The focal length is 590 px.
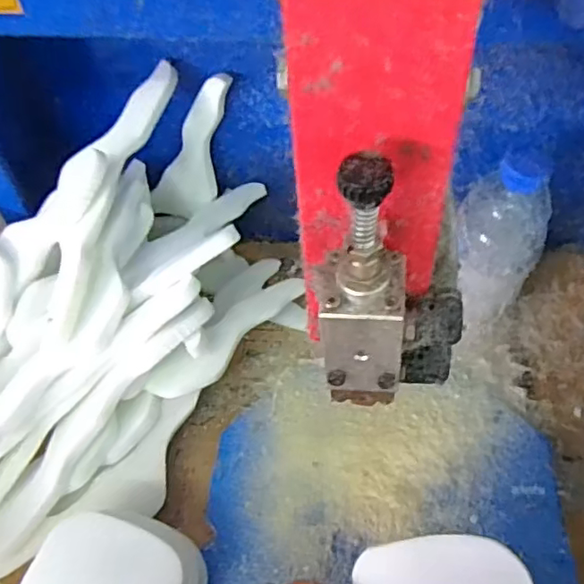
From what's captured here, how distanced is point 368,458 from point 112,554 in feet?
0.727

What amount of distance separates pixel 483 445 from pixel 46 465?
371 millimetres

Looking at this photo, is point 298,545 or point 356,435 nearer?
point 298,545

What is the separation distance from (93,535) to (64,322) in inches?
6.45

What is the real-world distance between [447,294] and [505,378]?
33.3 centimetres

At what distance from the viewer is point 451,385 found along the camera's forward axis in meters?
0.563

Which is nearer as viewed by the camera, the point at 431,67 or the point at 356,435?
the point at 431,67

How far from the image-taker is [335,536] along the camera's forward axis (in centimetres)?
48.2

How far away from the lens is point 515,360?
0.576 metres

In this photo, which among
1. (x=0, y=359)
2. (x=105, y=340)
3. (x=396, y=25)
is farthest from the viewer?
(x=0, y=359)

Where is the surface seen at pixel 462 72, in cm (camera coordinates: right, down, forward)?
(5.4, -6.9, 18.9)

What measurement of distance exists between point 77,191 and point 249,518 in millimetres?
309

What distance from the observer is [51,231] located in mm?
520

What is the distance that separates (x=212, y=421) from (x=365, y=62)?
430 millimetres

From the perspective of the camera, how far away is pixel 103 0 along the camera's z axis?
1.269ft

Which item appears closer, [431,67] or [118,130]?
[431,67]

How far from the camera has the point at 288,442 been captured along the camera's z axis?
53.1cm

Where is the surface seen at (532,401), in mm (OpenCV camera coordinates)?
(226, 103, 544)

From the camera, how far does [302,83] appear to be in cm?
19.8

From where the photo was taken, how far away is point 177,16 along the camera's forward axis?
1.274 ft

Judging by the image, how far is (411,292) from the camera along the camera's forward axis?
0.274m

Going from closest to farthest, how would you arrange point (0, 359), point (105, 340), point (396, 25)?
point (396, 25), point (105, 340), point (0, 359)

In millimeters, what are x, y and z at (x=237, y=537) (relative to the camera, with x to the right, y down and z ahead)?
(-45, 205, 486)
